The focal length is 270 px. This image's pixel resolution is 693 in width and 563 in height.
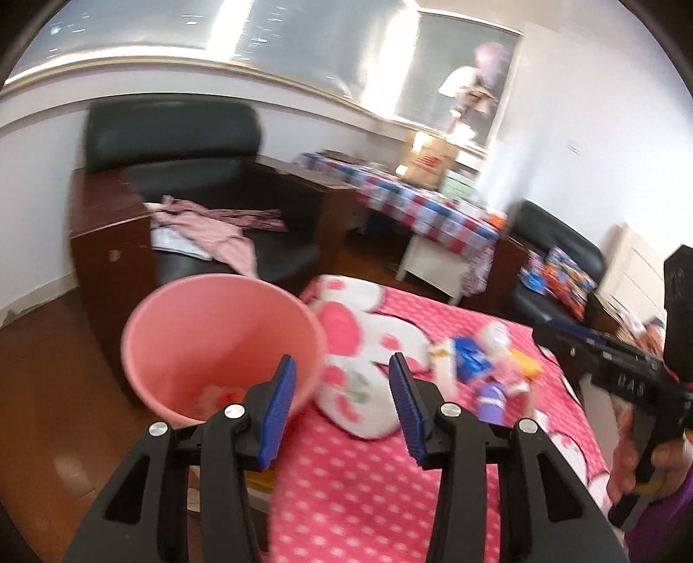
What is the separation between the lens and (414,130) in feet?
5.078

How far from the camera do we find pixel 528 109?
120.0 centimetres

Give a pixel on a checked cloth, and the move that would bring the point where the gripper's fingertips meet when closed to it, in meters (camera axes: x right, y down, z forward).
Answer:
(425,204), offset (0.424, -0.508, 1.181)

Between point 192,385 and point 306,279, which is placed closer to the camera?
point 192,385

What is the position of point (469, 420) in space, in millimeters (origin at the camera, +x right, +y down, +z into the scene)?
(38, 39, 69)

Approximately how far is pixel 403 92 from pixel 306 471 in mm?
2449

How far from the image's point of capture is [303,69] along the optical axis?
1.117 meters

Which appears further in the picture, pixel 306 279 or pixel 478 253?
pixel 478 253

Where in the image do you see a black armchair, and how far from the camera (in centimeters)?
[208, 173], 85.9 centimeters

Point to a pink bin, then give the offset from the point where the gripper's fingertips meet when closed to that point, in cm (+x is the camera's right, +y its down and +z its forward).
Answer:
(221, 342), offset (-19.0, 4.0, 24.6)

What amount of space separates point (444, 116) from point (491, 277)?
139.7 centimetres

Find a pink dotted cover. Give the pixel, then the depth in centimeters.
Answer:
(360,485), 19.2 centimeters

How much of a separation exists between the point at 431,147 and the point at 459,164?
401 millimetres

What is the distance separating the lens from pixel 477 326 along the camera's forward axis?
1.505 feet

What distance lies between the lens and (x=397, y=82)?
66.51 inches

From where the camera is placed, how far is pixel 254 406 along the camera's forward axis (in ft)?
0.263

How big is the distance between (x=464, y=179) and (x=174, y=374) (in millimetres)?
1737

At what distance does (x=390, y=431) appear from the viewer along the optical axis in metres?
0.253

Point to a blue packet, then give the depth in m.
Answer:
(470, 360), 0.345 m

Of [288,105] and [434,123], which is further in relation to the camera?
[434,123]

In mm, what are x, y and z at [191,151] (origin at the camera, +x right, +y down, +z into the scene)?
(-576, -536, 781)

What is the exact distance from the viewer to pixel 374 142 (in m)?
2.132
